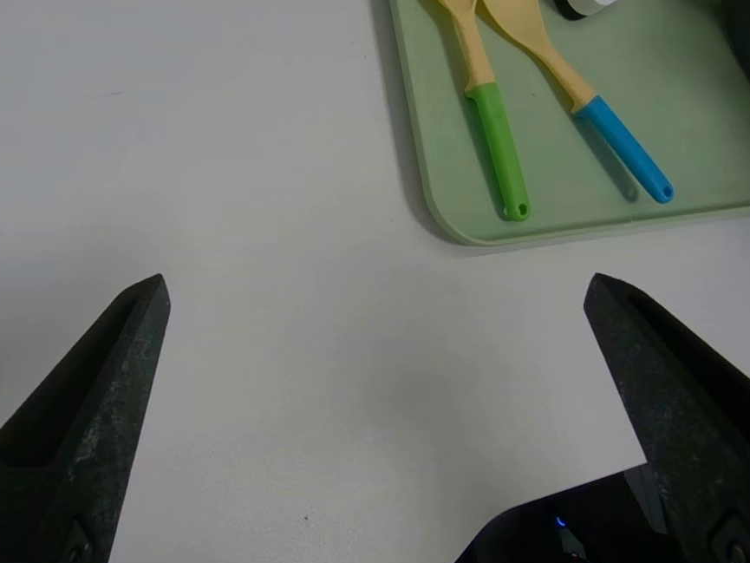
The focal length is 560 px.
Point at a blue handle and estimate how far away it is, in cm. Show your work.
Position in the image: (596, 111)
Endpoints: (587, 105), (673, 196)
Size in pixels = √((673 − 587)² + (196 − 105)²) = 125 px
Real size ≈ 7.7 cm
Depth = focal length × real size ÷ size in pixels = 560 × 7.7 ÷ 125 = 34.5 cm
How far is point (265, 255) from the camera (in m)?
0.28
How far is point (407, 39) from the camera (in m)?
0.29
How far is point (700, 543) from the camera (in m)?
0.09
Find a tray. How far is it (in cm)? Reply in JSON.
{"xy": [647, 50], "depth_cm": 35.9}
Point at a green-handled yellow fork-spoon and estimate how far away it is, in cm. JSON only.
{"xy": [481, 89], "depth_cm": 30.3}
